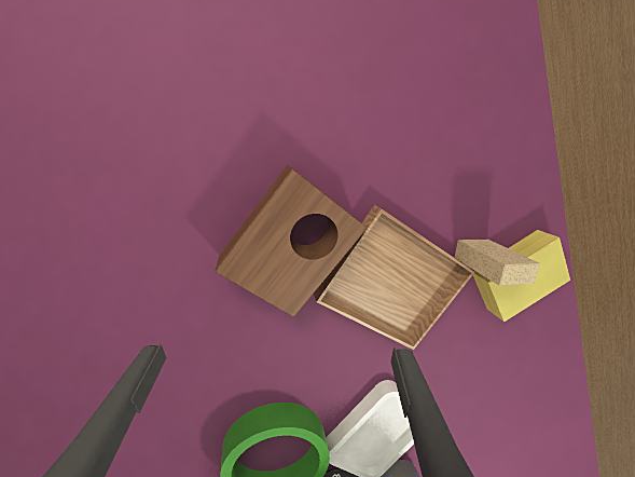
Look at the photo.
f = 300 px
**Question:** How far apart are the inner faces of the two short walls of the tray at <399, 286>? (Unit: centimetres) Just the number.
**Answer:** 10

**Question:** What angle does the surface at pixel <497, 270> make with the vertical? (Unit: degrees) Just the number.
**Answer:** 1

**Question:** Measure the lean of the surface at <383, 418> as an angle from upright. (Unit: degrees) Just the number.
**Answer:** 90

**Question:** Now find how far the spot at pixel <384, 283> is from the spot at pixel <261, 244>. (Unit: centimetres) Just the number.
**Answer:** 11

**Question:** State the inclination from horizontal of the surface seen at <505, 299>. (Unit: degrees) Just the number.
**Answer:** 0

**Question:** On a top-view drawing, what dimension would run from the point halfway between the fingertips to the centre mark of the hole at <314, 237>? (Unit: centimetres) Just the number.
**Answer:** 4

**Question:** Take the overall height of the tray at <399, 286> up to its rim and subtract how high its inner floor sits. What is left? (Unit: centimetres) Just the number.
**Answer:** 1

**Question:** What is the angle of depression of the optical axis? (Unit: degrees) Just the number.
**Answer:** 67

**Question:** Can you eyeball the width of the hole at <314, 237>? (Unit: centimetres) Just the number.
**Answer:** 3

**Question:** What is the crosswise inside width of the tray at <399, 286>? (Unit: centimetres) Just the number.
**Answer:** 8

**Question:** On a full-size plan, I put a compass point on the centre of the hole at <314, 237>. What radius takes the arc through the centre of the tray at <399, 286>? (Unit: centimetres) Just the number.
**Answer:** 9

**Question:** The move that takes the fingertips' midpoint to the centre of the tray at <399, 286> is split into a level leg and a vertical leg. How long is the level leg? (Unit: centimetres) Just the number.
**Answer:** 11

